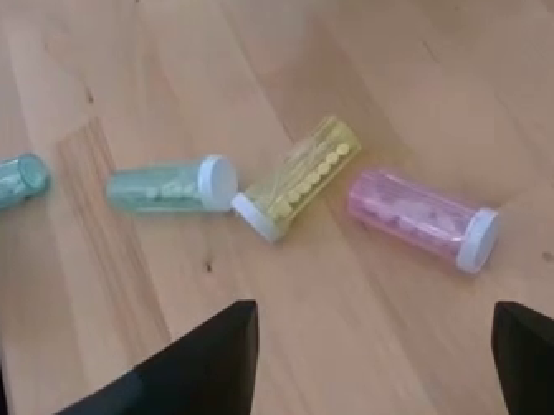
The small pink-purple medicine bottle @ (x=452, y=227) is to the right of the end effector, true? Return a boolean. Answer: true
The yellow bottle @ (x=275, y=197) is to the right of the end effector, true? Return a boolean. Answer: false
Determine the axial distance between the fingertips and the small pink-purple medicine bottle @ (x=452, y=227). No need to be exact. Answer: approx. 0.11 metres
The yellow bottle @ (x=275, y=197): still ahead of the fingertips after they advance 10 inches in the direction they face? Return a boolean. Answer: false
